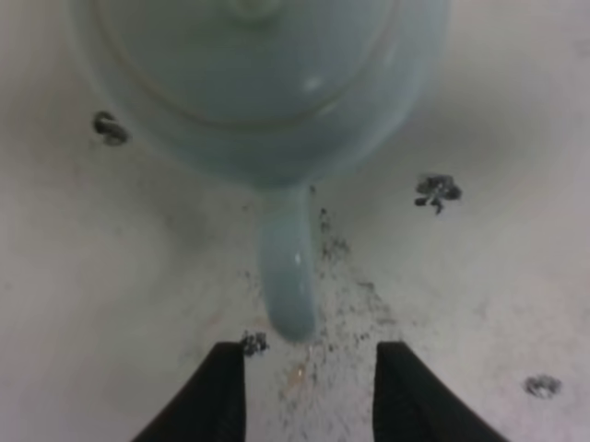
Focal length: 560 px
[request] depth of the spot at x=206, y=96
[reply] ~6 inches
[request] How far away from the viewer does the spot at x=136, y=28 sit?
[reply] ~6 inches
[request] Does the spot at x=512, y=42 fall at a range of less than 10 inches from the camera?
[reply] Yep
